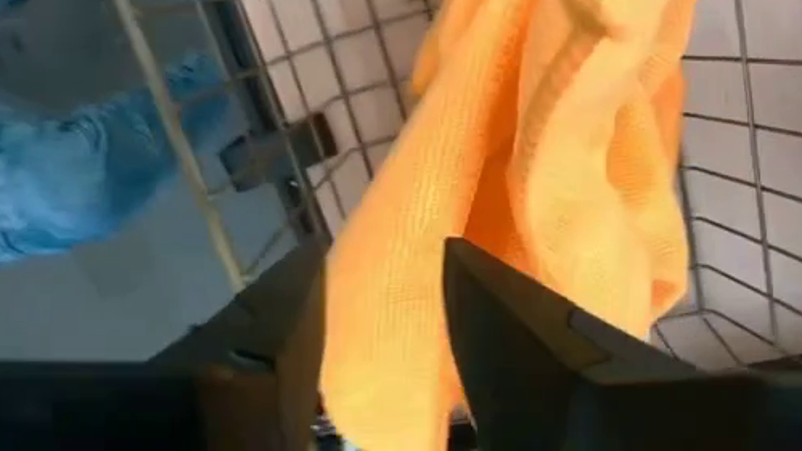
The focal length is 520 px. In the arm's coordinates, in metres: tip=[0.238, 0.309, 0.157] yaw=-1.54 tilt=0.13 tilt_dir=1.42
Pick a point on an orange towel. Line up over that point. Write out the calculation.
Orange towel: pixel (383, 273)
Spot straight below the gripper: (394, 182)
Gap right in the image ~ -0.002 m
Gap up in the image ~ -0.024 m
Image right, in the arm's axes = (cos(yaw), sin(yaw)) = (cos(-1.54), sin(-1.54)) = (0.031, -1.000)
Image up, in the arm's axes = (-sin(yaw), cos(yaw)) = (1.000, 0.031)
Move = gap right * image right + gap up * image up = -0.002 * (0.031, -1.000) + (-0.024) * (1.000, 0.031) = (-0.024, 0.001) m
Goal = tip + move = (0.238, 0.309) + (-0.024, 0.001) = (0.214, 0.310) m
Length of the move = sqrt((-0.024)**2 + 0.001**2) = 0.024 m
Lined up before moving (within 0.02 m)? 0.024 >= 0.02, so no
